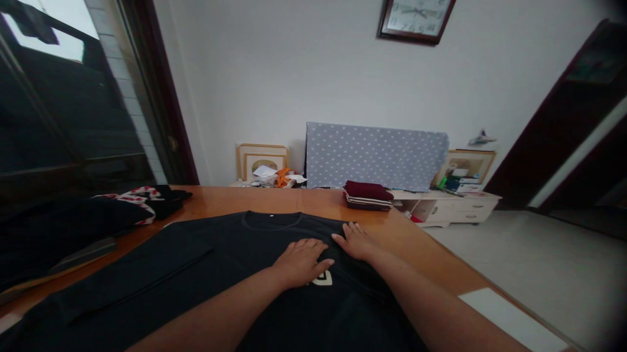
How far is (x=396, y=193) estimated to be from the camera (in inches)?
63.31

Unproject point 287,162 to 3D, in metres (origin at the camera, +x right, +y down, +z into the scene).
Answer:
(-0.279, -0.238, 1.568)

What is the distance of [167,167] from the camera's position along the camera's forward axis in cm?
129.5

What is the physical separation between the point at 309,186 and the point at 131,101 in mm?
1471

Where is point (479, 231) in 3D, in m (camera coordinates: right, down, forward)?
(2.185, 0.899, 2.078)

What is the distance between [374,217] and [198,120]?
1.658 m

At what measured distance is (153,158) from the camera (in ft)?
4.252

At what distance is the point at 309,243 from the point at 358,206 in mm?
350

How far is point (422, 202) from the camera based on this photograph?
1.536 meters

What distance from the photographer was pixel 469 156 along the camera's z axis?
187.8 cm

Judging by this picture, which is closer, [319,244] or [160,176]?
[319,244]

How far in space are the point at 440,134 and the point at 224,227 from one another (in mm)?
1852

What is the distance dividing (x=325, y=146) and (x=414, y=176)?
1005 millimetres

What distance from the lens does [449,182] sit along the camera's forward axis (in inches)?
71.62

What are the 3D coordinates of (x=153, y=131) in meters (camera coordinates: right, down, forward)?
(-1.157, -0.470, 1.124)

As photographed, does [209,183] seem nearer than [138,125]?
No

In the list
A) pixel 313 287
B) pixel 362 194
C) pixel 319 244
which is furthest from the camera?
pixel 362 194

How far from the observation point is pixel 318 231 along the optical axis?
488 millimetres

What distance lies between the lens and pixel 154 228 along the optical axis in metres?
0.490

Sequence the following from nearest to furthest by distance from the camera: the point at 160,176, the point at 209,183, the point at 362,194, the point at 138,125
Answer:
the point at 362,194, the point at 138,125, the point at 160,176, the point at 209,183

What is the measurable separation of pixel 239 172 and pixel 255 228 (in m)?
1.308

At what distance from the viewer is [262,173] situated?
149.6 cm

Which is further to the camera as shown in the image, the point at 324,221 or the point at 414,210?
the point at 414,210
